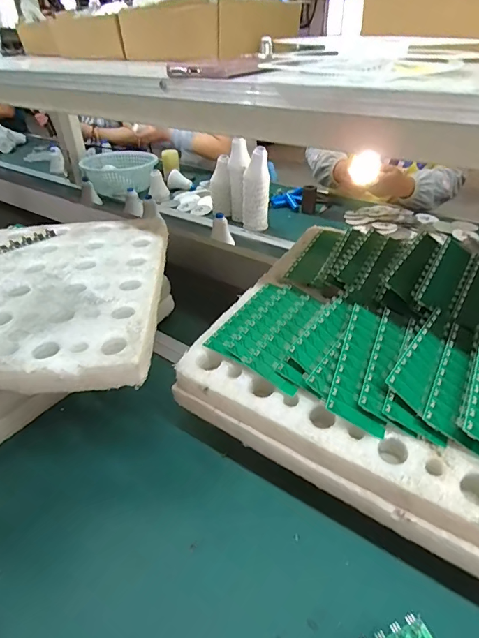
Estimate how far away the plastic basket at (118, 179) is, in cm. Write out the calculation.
Edges: (79, 163), (158, 163)
Real size ≈ 27.9 cm
Size in the image = 158 - 79 = 79 px
Focal length ≈ 400 px
Depth = focal length × real size / size in the image = 400 × 27.9 / 79 = 141.3 cm
